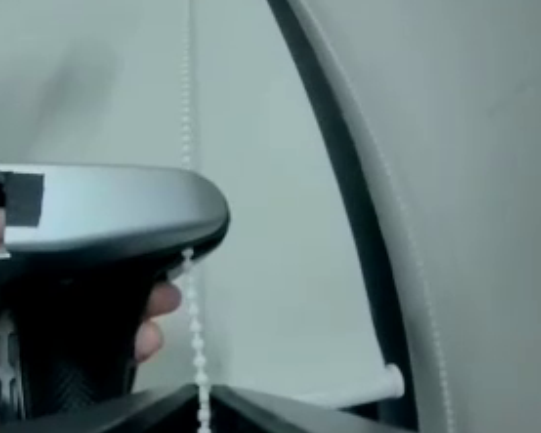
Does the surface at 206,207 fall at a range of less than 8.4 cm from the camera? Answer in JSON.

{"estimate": false}

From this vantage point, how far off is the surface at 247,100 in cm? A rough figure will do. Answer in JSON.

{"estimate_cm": 26}

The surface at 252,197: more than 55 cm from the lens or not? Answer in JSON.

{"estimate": false}

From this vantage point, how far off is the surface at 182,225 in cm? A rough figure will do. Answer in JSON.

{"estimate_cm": 11}

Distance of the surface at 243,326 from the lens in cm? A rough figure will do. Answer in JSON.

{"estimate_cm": 20}

